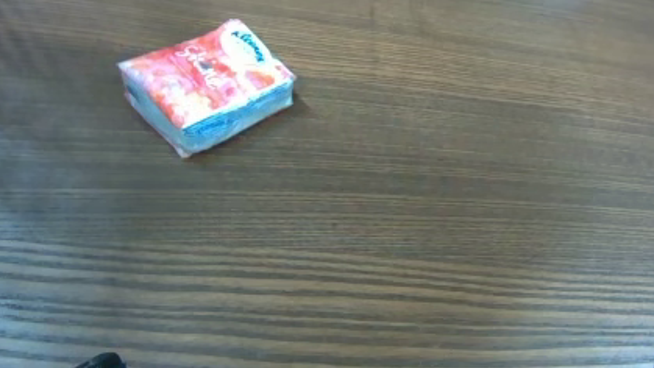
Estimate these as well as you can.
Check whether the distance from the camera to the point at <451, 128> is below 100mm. No
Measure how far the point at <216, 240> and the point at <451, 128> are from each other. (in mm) 157mm
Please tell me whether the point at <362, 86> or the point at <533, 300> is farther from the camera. The point at <362, 86>
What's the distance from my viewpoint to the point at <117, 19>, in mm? 318mm
